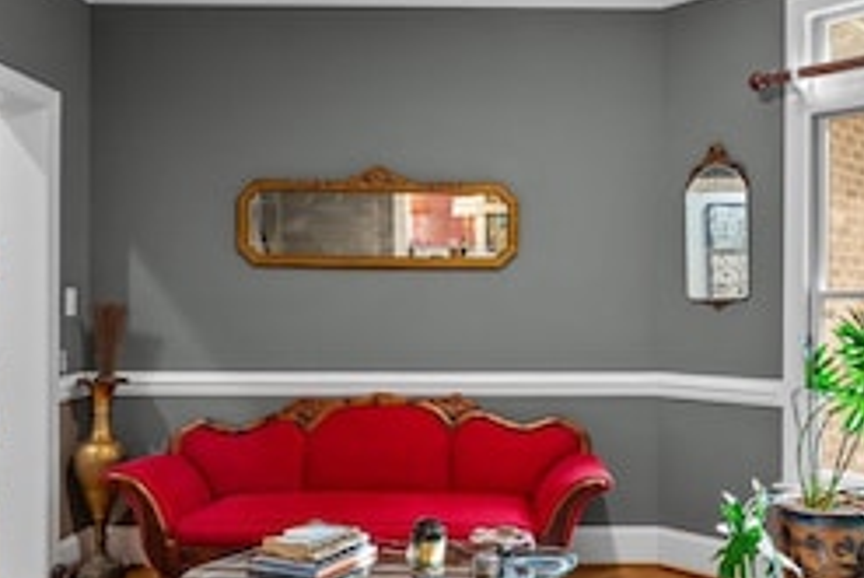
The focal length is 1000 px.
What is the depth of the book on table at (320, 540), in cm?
305.9
